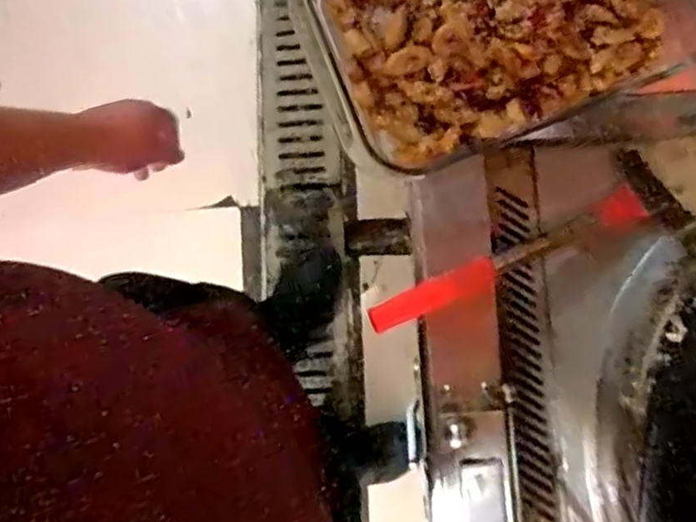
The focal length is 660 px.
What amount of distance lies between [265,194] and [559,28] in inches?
36.08

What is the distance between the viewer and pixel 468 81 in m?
0.60

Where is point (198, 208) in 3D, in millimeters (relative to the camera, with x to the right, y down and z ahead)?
(-307, -123, 1410)

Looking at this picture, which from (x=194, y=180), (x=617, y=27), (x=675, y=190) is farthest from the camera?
(x=194, y=180)

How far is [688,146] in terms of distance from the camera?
0.67m

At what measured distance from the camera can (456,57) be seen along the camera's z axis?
590 millimetres

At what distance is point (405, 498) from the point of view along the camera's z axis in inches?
54.65

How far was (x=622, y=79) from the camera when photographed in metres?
0.61

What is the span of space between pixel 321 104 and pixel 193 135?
0.28m

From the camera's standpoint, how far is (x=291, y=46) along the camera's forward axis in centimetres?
135.7

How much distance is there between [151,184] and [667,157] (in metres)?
1.04

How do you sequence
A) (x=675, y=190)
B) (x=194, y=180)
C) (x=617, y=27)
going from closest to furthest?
1. (x=617, y=27)
2. (x=675, y=190)
3. (x=194, y=180)

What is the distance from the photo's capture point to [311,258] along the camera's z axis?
141.8 cm

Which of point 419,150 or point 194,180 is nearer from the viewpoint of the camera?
point 419,150

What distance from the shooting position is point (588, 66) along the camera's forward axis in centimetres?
60.4

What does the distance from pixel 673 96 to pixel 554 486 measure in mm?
412

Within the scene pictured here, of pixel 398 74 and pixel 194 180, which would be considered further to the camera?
pixel 194 180

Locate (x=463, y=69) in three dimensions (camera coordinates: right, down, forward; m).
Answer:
(0.109, -0.182, 0.594)

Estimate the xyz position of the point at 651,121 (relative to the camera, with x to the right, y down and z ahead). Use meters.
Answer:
(0.324, -0.150, 0.664)

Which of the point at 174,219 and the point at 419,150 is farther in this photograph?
the point at 174,219

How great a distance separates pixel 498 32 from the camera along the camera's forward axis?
0.57 meters

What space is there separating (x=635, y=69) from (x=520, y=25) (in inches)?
5.45

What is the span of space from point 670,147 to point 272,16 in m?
0.94
